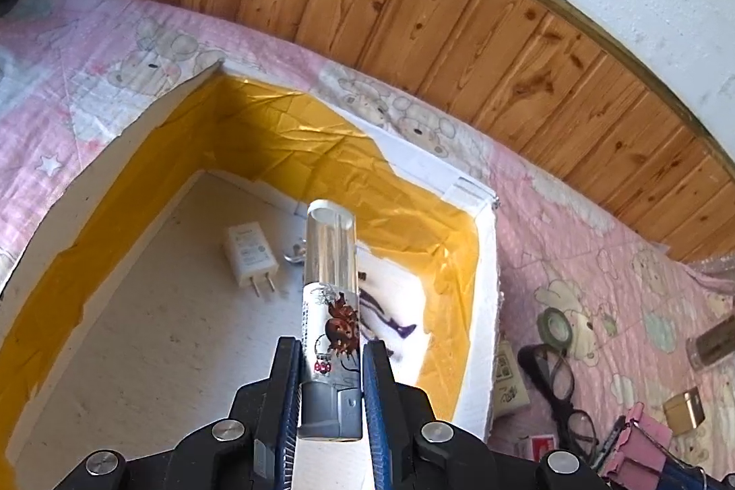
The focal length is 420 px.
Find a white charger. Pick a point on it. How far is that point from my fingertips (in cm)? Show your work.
Where the fingertips would meet: at (328, 352), depth ≈ 13.1 cm
White charger: at (246, 245), depth ≈ 30.7 cm
Ahead = object depth - fingertip depth = 30.7 - 13.1 = 17.6 cm
Right of the fingertips ≈ -6.1 cm
Down from the fingertips ≈ -3.3 cm
Total distance = √(ahead² + right² + down²) = √(17.6² + (-6.1)² + (-3.3)²) = 18.9 cm
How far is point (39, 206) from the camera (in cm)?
28.3
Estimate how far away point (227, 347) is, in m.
0.280
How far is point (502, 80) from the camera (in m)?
0.490
